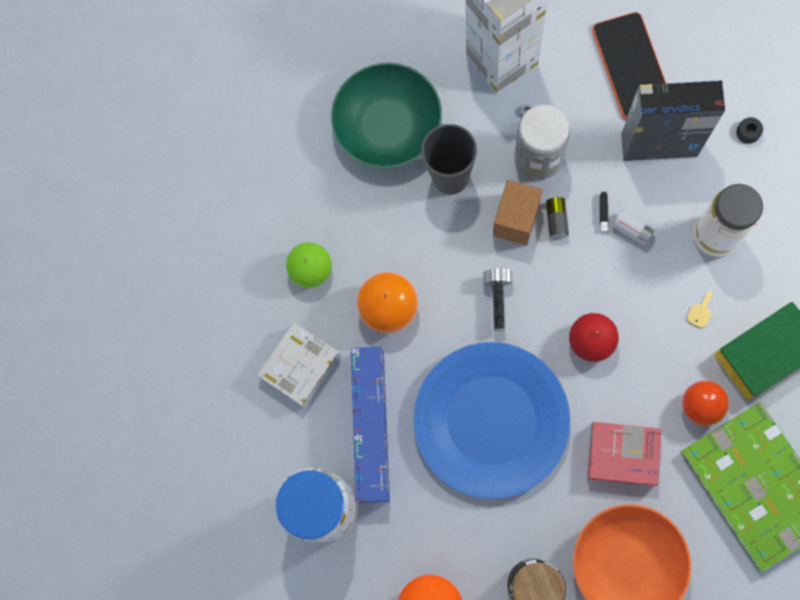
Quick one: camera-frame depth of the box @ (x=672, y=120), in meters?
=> 1.33 m
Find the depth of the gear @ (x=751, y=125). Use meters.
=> 1.46 m
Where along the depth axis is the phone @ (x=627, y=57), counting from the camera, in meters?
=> 1.49 m
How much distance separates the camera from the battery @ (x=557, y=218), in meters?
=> 1.43 m
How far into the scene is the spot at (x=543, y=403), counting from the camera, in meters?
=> 1.40 m
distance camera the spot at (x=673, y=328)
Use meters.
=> 1.42 m
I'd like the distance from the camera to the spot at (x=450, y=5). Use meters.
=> 1.53 m
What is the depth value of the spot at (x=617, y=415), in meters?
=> 1.40 m
